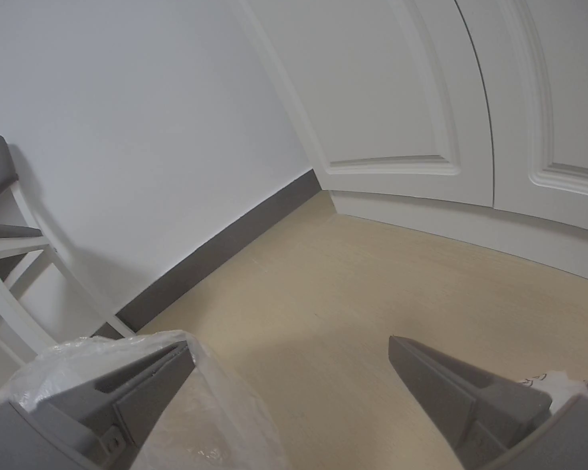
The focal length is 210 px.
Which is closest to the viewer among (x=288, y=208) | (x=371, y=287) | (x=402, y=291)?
(x=402, y=291)

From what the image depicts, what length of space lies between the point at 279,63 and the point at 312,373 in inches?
22.29

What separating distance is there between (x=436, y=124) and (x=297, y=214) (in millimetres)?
528

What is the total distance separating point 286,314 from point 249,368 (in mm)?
116

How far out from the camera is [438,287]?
27.1cm

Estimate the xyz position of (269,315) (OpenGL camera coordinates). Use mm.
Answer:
(-47, -157, -384)

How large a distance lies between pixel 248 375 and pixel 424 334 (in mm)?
271

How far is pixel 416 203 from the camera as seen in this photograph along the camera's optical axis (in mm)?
349

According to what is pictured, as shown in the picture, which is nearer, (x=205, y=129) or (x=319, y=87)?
(x=319, y=87)

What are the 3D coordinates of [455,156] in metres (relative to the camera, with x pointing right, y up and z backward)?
(0.222, 0.108, -0.230)

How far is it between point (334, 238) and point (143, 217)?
537 mm

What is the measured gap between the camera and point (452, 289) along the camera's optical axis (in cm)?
25.6

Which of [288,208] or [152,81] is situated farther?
[288,208]

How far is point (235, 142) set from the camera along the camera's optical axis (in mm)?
604

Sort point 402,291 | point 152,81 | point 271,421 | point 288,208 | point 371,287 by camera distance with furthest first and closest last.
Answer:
point 288,208, point 152,81, point 371,287, point 402,291, point 271,421

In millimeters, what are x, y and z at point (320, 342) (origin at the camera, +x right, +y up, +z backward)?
(41, -164, -291)

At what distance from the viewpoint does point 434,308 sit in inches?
9.77

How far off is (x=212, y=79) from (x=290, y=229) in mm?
538

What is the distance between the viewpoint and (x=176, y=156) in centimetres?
52.4

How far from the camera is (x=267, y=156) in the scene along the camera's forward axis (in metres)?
0.67

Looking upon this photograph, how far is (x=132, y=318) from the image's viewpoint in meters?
0.52

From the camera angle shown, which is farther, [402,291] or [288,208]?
[288,208]

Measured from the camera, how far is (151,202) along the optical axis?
513mm
